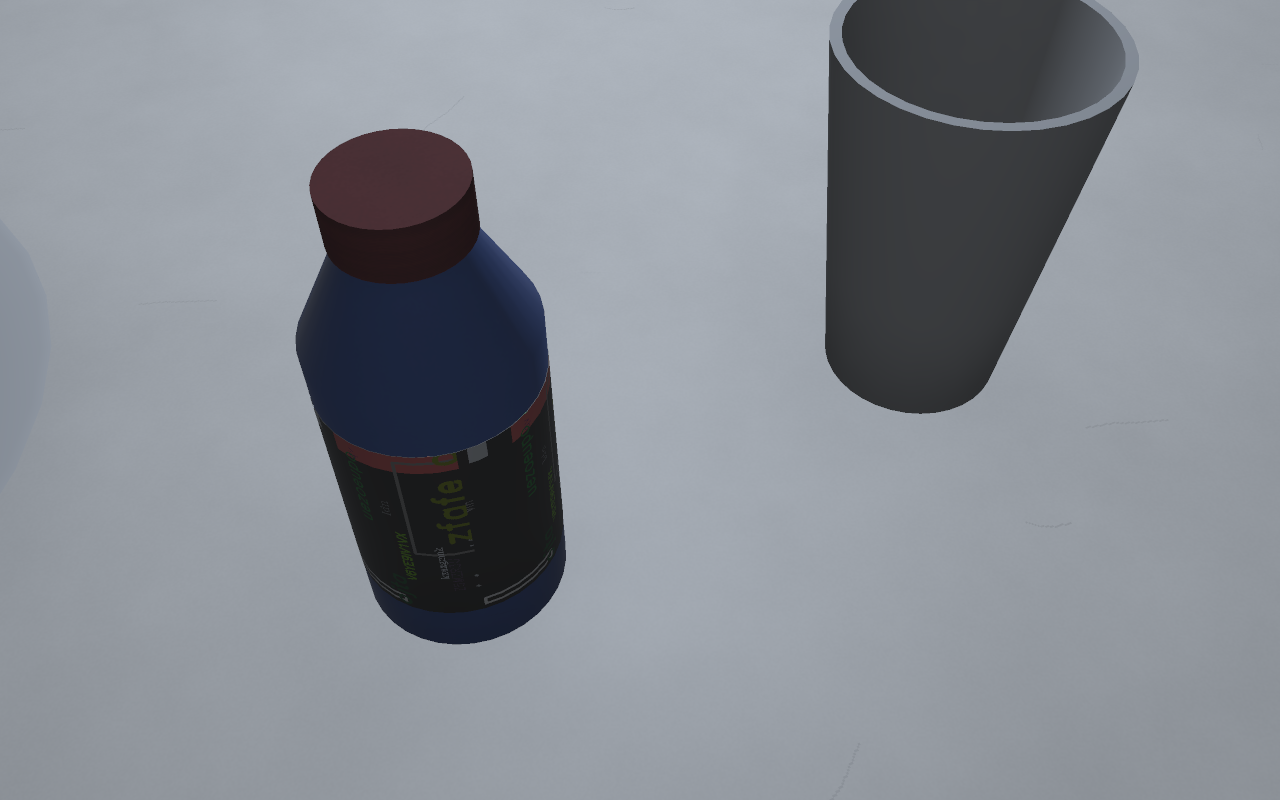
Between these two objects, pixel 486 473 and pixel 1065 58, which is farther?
pixel 1065 58

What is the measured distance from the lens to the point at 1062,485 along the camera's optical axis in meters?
0.329

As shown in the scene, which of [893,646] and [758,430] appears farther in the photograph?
[758,430]

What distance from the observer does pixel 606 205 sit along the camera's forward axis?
1.345ft

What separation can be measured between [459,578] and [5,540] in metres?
0.135

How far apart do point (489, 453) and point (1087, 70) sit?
0.179 m

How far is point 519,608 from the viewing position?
29.4 cm

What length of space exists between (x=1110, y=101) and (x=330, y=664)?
0.742ft

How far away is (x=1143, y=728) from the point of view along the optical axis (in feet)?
0.922

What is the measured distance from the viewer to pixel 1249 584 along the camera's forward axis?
30.7cm

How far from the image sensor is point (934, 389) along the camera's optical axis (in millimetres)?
337

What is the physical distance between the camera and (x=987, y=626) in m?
0.299

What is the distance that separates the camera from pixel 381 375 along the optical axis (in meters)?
0.229

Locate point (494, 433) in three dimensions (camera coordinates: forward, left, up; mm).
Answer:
(244, 30, -7)

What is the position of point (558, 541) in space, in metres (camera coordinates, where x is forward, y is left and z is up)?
(0.297, 0.020, -0.035)

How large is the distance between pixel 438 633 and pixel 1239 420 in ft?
0.770

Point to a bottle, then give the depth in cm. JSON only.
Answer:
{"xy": [432, 391], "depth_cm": 23.0}

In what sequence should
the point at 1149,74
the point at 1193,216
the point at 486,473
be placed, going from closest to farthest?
1. the point at 486,473
2. the point at 1193,216
3. the point at 1149,74
